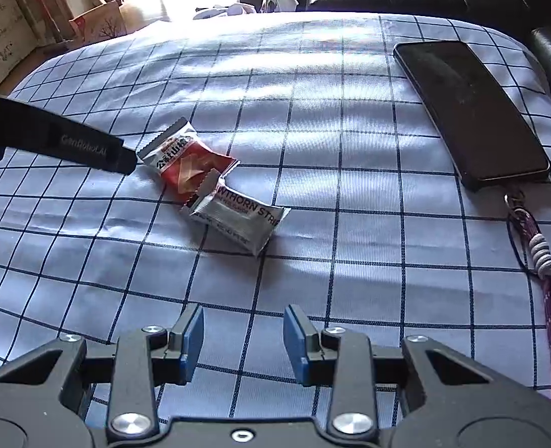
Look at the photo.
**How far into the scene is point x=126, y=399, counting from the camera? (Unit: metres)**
0.061 m

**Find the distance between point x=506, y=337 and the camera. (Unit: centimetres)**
17.3 cm

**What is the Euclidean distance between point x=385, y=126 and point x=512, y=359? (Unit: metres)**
0.184 m

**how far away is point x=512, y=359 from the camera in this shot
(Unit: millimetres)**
165 mm

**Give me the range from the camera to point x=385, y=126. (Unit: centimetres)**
26.7 cm

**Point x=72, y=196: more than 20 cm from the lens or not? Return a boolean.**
true

